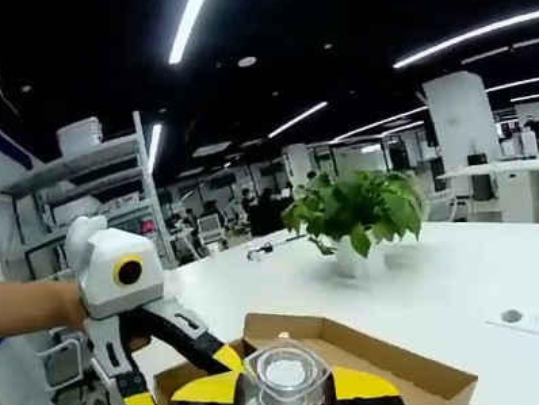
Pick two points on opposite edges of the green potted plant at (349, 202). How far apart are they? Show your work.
Physical span ~ 25.5 cm
Endpoints: (319, 175), (392, 240)
Span in pixels = sqrt((392 - 319)**2 + (240 - 175)**2) = 98 px
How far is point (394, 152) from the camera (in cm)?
540.3
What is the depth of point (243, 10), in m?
1.906
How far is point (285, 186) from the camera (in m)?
5.790
